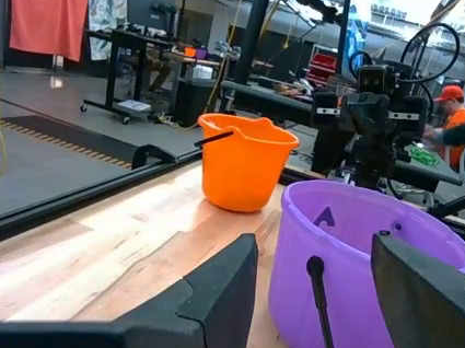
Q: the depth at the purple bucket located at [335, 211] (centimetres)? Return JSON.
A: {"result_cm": 40.9}
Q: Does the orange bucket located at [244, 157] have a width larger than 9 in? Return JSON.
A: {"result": false}
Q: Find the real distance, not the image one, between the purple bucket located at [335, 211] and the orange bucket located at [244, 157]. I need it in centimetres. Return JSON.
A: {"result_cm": 18.0}
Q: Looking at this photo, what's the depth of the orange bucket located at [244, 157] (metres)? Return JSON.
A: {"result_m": 0.525}
